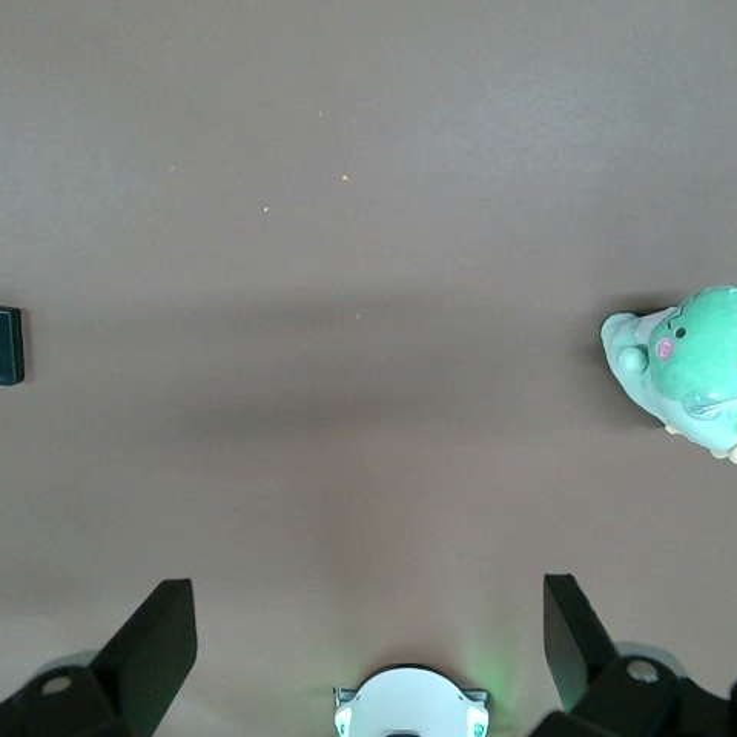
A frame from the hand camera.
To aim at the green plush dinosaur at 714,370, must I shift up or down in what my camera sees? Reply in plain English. Up in the wrist-cam view.
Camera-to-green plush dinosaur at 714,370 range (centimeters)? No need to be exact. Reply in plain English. 42cm from the camera.
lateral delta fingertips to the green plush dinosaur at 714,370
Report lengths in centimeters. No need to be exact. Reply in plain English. 23cm right or so.
